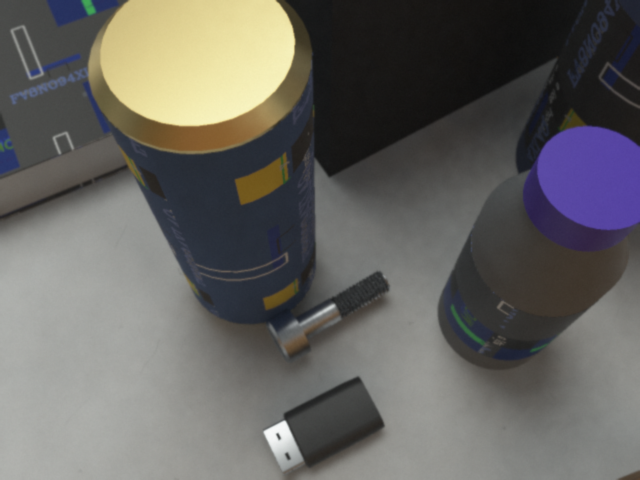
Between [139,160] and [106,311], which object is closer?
[139,160]

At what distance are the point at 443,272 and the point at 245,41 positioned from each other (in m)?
0.15

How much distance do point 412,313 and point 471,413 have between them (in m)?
0.04

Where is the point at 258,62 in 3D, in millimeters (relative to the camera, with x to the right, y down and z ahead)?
(-14, -41, 149)

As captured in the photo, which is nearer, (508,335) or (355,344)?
(508,335)

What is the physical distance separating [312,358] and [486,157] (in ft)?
0.40

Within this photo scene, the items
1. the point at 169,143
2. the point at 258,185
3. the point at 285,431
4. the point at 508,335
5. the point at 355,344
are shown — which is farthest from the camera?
the point at 355,344

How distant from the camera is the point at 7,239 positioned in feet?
0.91

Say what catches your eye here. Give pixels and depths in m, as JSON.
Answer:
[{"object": "plug", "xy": [324, 426], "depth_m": 0.234}, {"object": "bolt", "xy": [322, 316], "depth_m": 0.248}]

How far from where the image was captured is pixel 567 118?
23.9 cm

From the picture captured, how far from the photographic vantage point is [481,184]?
11.37 inches

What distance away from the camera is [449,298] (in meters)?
0.24

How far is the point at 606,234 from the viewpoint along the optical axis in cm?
15.9

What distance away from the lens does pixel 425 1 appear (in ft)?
0.73

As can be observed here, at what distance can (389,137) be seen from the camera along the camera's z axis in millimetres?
290

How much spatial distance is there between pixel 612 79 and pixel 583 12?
0.092ft

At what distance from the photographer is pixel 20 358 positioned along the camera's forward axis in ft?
0.84

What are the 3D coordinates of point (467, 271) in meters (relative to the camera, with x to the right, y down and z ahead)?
(0.048, 0.010, 0.210)
